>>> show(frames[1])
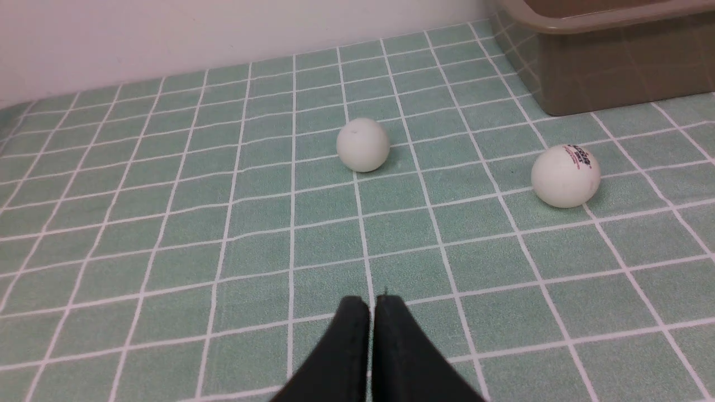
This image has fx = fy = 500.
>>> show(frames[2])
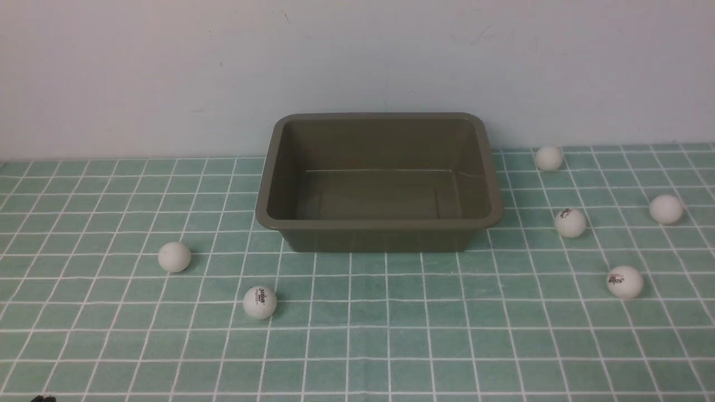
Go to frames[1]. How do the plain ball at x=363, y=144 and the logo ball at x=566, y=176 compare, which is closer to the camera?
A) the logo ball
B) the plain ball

A)

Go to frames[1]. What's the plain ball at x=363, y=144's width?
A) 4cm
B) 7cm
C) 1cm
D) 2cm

A)

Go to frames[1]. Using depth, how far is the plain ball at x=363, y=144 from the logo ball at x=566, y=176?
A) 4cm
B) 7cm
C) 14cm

C)

